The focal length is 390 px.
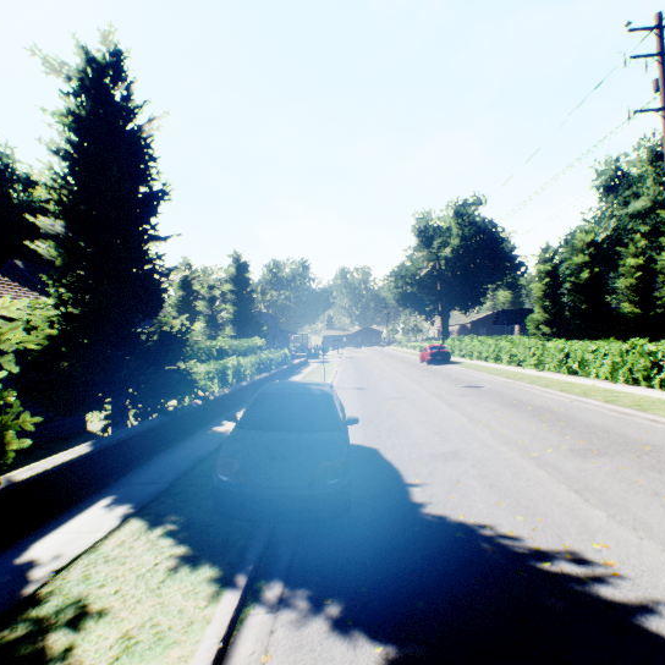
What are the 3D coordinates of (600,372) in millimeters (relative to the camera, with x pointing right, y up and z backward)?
(11556, -1737, -17349)

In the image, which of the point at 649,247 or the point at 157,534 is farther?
the point at 649,247

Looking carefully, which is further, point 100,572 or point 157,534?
point 157,534

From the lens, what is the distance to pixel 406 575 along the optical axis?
4072 millimetres

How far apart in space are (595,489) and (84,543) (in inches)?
283

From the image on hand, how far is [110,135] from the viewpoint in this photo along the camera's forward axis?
9587 millimetres

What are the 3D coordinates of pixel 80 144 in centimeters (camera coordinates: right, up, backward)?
(-647, 479, -977)

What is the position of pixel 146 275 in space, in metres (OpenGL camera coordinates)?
(-4.43, 1.34, -9.12)

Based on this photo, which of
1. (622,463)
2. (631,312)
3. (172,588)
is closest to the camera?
(172,588)

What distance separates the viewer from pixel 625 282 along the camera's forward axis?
45442mm

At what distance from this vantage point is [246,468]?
4.97 meters

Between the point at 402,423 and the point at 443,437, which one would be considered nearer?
the point at 443,437

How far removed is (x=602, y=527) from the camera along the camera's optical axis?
4913 millimetres

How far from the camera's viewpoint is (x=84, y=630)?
325 centimetres

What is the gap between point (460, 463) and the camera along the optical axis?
750 centimetres

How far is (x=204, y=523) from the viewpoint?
516cm

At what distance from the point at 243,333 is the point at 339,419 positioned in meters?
49.9

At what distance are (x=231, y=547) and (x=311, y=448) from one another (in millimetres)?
1536

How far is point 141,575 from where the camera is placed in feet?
13.2

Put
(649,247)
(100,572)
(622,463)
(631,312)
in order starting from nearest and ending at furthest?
(100,572), (622,463), (631,312), (649,247)

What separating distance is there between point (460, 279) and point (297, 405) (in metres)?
58.6

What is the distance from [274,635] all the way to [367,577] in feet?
3.74

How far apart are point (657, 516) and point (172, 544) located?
6.08 m
